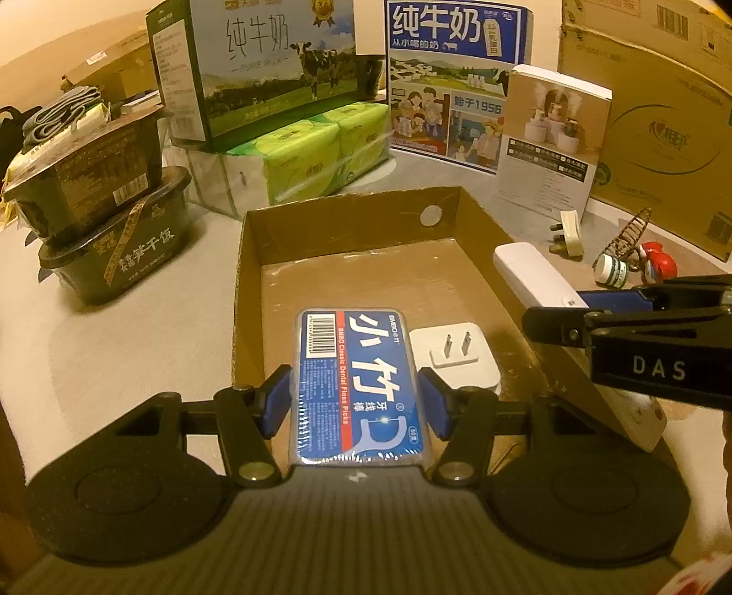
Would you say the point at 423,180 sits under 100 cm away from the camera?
Yes.
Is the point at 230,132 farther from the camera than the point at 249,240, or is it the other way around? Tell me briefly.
The point at 230,132 is more distant.
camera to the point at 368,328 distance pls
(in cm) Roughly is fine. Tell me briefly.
Approximately 15 cm.
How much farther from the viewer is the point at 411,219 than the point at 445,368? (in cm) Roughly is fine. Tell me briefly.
About 13 cm further away.
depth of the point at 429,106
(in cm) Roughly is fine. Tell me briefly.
Approximately 48 cm.
